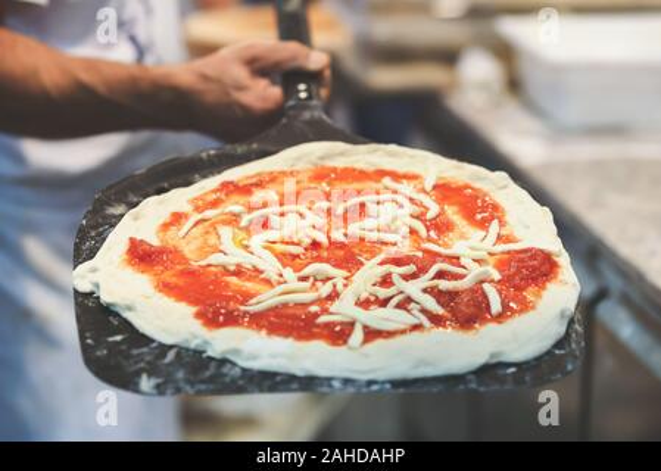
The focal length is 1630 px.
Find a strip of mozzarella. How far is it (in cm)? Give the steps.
Pixel: (377, 317)
Edge pixels: (331, 309), (417, 323)
Size in pixels = sqrt((417 - 331)^2 + (323 - 309)^2) = 87 px
Real size ≈ 5.2 cm
Distance = focal length * real size / size in pixels = 1630 * 5.2 / 87 = 97.4 cm
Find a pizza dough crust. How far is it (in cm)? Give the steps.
Pixel: (321, 353)
Edge pixels: (74, 278), (577, 287)
Size in pixels = sqrt((577 - 74)^2 + (287 - 278)^2) = 503 px
Real size ≈ 30.4 cm
Distance = focal length * real size / size in pixels = 1630 * 30.4 / 503 = 98.5 cm
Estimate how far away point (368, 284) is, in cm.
100.1
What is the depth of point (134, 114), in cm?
121.9
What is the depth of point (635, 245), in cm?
141.8
